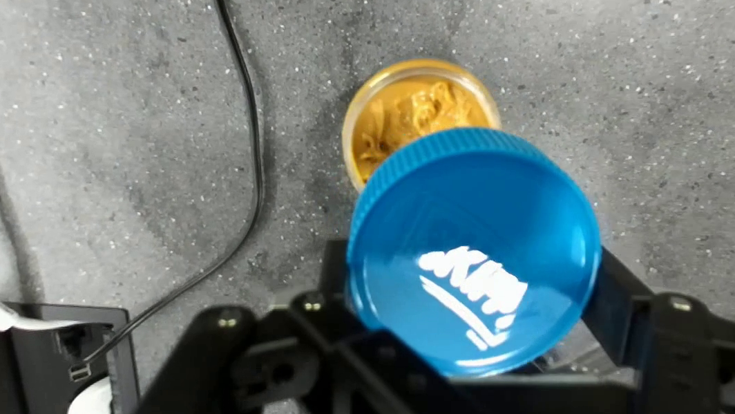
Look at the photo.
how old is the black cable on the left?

can't tell from the photo

Is the distance from the camera to the lid at (472,248) smaller than the distance from the camera to pixel (555,34)? Reply YES or NO.

YES

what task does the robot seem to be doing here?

It seems to be taking the lid off a jar of brown spread or putting it back on.

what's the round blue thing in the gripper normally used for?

closing a jar

